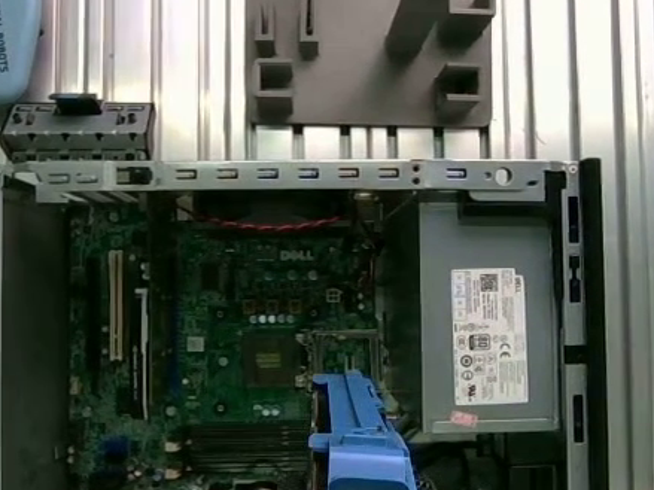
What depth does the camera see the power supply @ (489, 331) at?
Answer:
33.6 cm
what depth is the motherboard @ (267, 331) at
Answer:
46.8 cm
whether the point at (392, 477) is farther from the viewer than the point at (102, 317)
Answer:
No
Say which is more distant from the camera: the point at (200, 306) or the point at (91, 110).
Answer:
The point at (200, 306)
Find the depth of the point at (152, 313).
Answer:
40.0 cm
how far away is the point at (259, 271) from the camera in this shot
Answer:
47.2 cm
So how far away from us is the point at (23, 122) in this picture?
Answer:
36.0 cm
